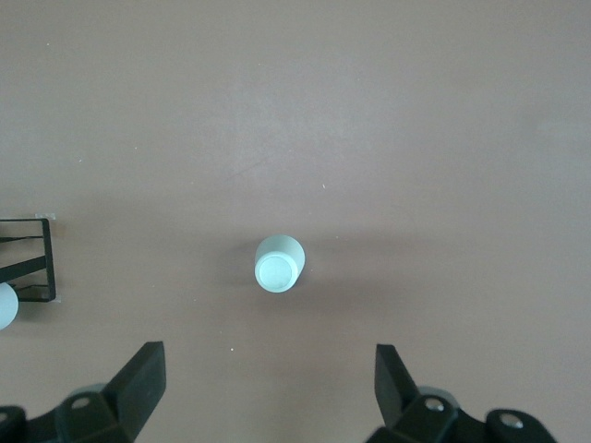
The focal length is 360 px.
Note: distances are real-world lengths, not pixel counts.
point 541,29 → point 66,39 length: 678 mm
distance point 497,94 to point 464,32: 100 mm
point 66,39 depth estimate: 512 mm
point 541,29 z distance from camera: 500 mm
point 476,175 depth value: 528 mm
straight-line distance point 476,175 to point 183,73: 456 mm
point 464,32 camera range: 502 mm
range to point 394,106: 517 mm
